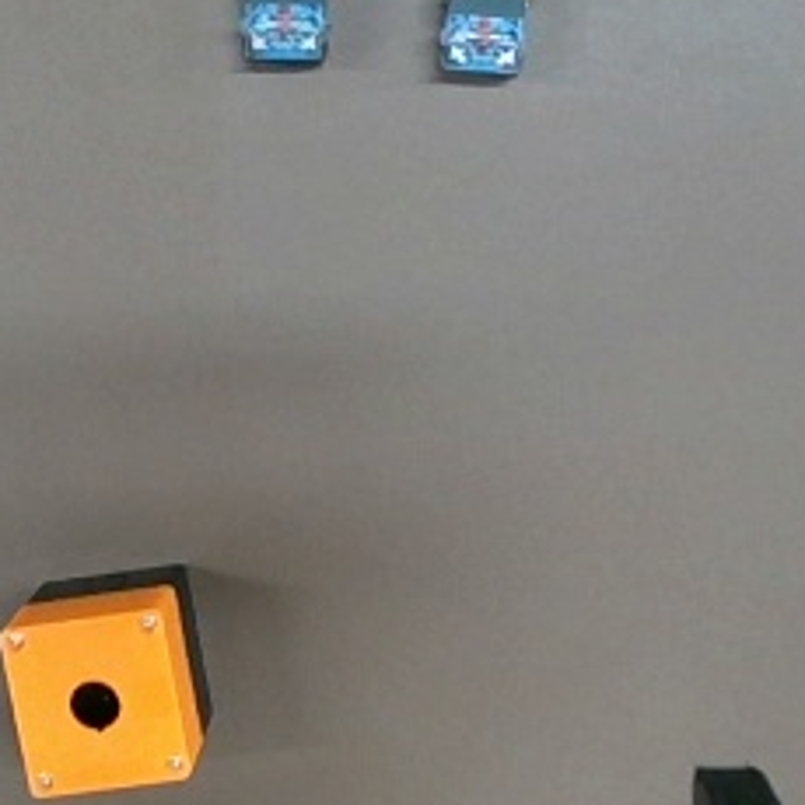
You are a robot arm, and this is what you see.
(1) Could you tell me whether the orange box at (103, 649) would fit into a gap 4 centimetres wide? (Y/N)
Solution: N.
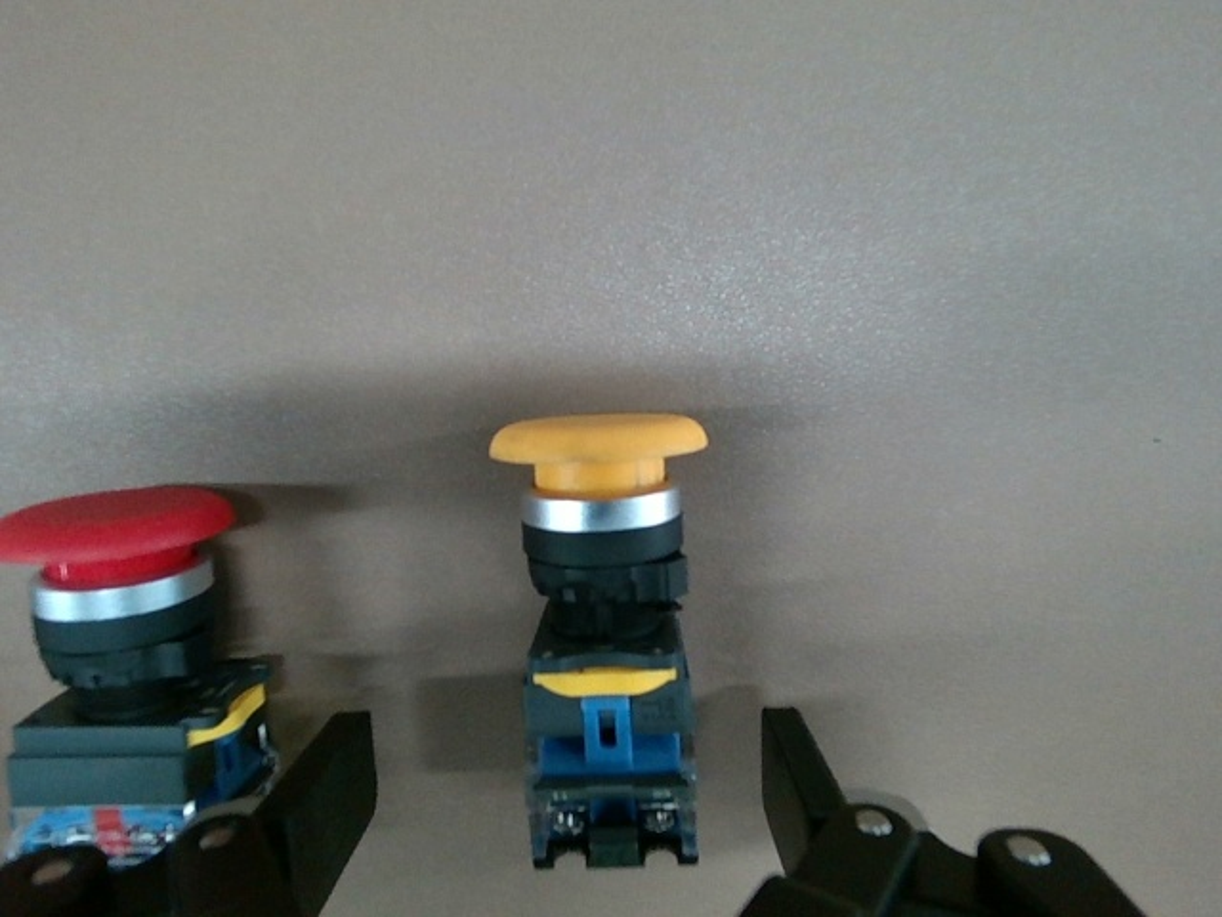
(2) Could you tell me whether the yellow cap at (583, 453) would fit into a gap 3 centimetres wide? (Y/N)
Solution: Y.
